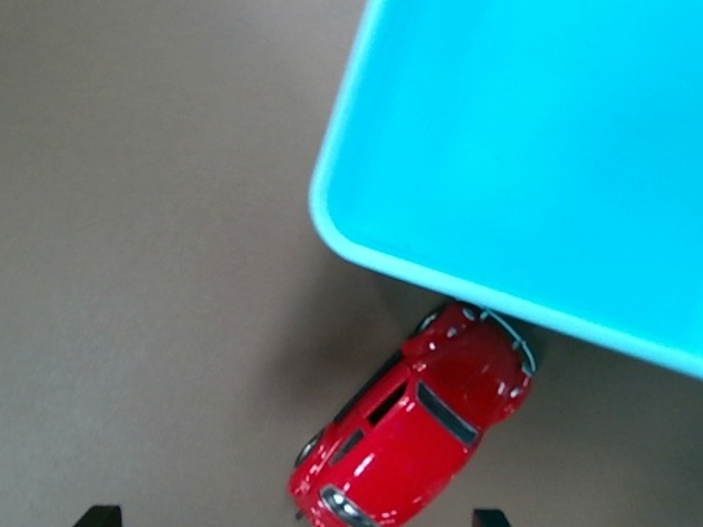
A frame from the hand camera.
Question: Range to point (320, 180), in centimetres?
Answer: 13.9 cm.

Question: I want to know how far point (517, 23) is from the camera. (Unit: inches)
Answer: 9.5 in.

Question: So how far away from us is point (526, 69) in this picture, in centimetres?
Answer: 24.2 cm.

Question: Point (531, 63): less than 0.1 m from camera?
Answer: No.

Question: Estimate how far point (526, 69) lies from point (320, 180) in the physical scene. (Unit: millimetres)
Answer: 141 mm.

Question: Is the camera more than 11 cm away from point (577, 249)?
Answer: Yes.

